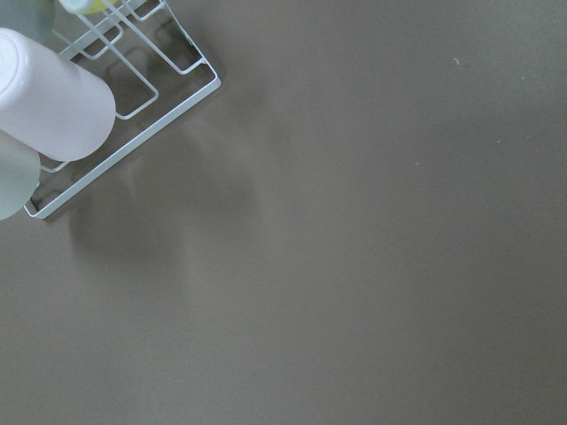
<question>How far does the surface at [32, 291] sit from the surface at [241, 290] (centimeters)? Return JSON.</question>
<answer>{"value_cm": 21.0}</answer>
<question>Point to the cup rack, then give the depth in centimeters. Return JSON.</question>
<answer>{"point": [134, 152], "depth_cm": 41.4}</answer>
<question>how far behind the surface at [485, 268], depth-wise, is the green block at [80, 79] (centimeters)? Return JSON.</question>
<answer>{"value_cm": null}</answer>
